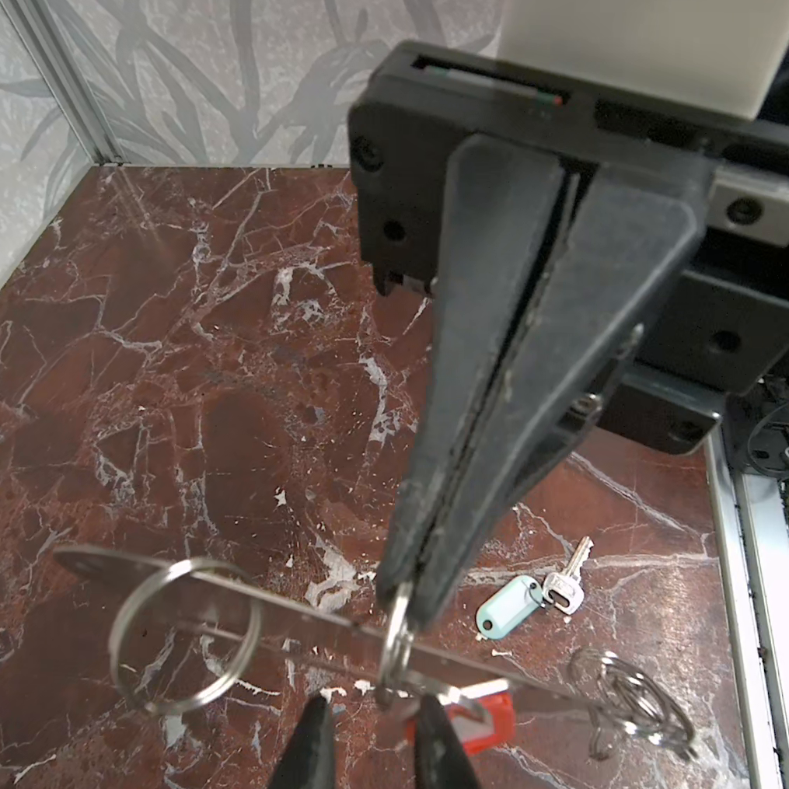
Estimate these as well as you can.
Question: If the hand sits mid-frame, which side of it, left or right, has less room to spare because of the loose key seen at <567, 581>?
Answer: right

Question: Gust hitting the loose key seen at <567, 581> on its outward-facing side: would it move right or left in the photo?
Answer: left

